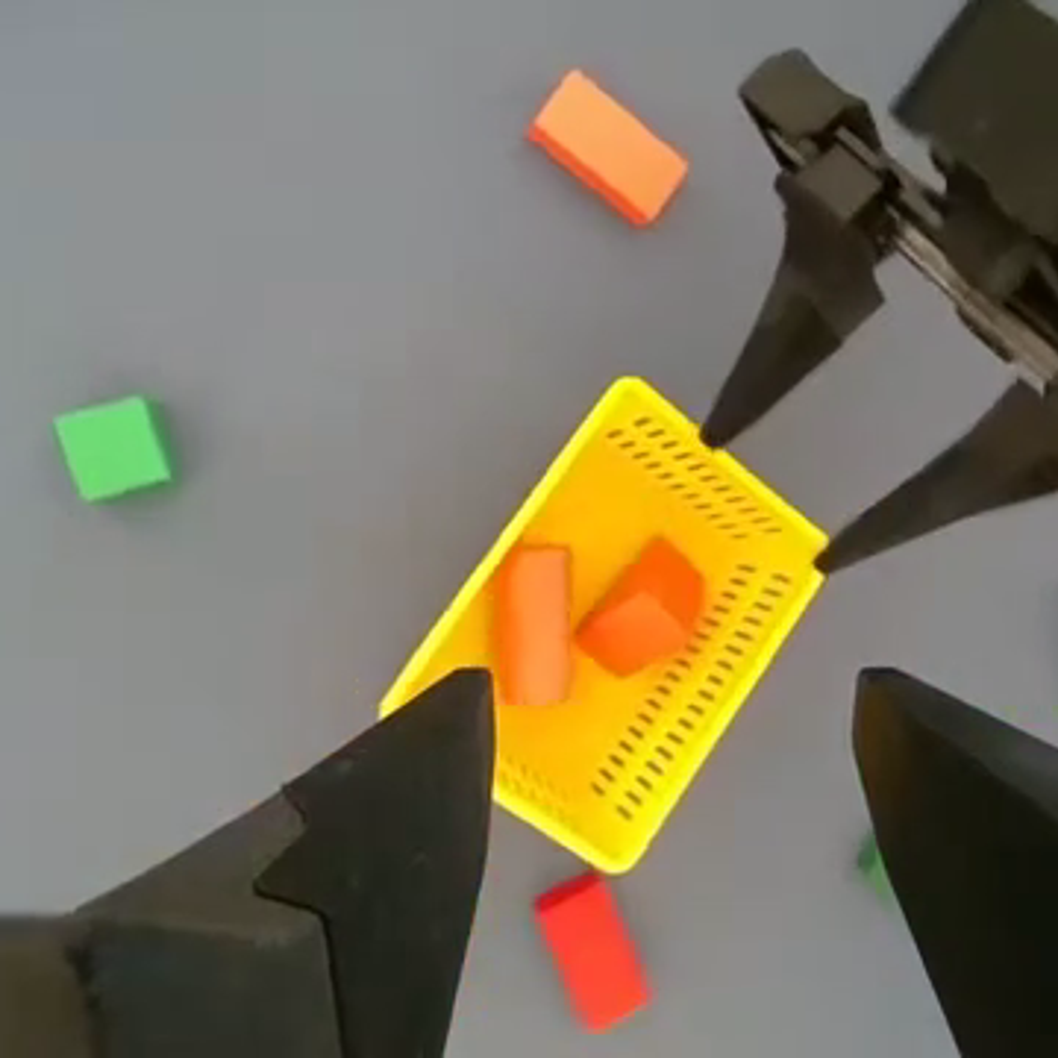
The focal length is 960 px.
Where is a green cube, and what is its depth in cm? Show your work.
Pixel: (113, 445)
Endpoints: (65, 462), (160, 434)
Size in the image = sqrt((160 - 65)^2 + (462 - 434)^2) = 99 px
Real size ≈ 3.3 cm
Depth = focal length * real size / size in the image = 960 * 3.3 / 99 = 32.0 cm
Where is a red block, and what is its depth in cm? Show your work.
Pixel: (577, 912)
Endpoints: (558, 966), (627, 939)
Size in the image = sqrt((627 - 558)^2 + (966 - 939)^2) = 74 px
Real size ≈ 3.1 cm
Depth = focal length * real size / size in the image = 960 * 3.1 / 74 = 40.2 cm
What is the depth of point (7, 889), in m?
0.346
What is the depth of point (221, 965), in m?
0.044
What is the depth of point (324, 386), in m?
0.371
